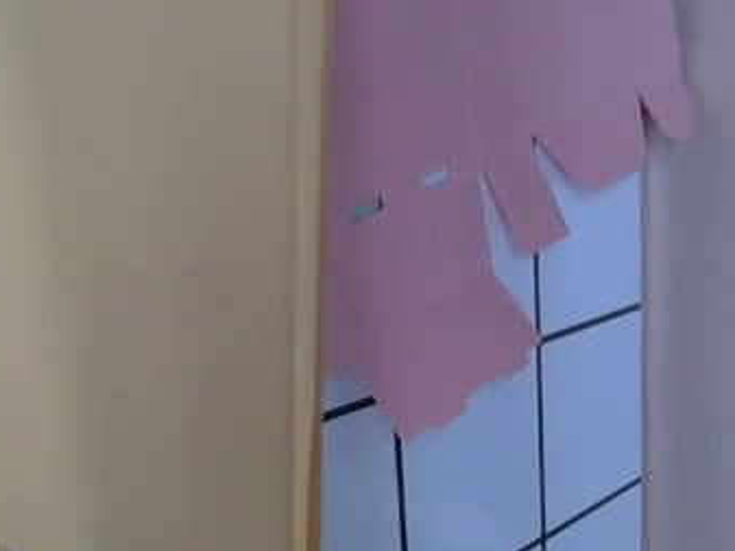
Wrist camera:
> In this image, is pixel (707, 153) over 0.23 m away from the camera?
Yep
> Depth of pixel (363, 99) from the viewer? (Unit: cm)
31.8 cm
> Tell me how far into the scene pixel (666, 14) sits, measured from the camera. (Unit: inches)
18.6 in
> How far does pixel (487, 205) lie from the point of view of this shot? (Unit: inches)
14.8 in
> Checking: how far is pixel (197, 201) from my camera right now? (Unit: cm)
11.9 cm
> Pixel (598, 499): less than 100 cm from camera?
Yep
